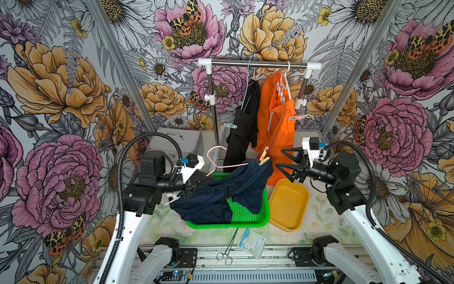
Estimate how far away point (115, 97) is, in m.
0.87
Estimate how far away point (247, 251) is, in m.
0.77
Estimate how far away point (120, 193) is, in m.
0.42
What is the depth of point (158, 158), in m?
0.49
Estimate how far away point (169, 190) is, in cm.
53.0
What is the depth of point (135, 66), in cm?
92.6
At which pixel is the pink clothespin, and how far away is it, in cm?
(291, 117), 67.4 cm
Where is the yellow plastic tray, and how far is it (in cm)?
(289, 199), 93.0 cm
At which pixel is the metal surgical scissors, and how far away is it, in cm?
(228, 261), 74.8 cm
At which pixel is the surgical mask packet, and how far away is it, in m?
(252, 242), 0.789 m
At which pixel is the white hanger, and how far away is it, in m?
(285, 72), 0.714 m
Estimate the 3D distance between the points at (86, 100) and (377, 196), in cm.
131.3
